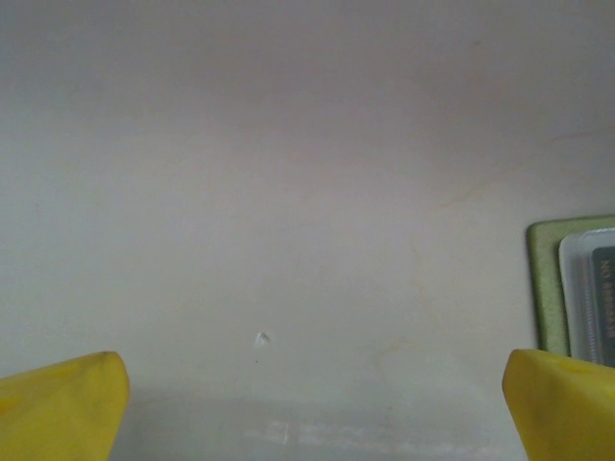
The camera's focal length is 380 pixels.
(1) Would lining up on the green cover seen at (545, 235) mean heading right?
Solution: Yes
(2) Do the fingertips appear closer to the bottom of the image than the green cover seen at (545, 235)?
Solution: Yes.
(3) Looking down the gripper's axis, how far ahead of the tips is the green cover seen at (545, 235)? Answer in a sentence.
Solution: Along where the gripper points, the separation between its tips and the green cover seen at (545, 235) is 51 mm.
